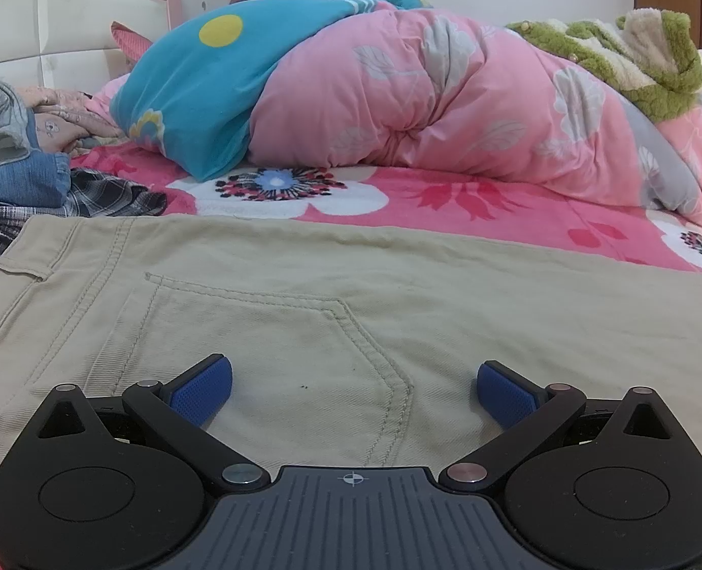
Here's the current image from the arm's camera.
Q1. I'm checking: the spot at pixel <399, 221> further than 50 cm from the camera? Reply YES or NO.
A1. NO

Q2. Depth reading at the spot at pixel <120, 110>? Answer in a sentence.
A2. Its depth is about 42.7 cm.

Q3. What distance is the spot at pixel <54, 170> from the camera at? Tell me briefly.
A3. Roughly 23.4 cm from the viewpoint.

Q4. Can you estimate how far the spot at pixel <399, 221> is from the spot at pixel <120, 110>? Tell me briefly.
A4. ~42.8 cm

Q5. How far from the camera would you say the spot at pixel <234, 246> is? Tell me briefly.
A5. About 21.8 cm from the camera.

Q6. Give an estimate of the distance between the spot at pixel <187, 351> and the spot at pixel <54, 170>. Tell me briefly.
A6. roughly 23.0 cm

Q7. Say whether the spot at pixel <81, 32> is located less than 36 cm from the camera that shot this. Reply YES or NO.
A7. NO

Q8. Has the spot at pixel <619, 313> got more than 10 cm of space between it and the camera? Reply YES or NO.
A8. YES

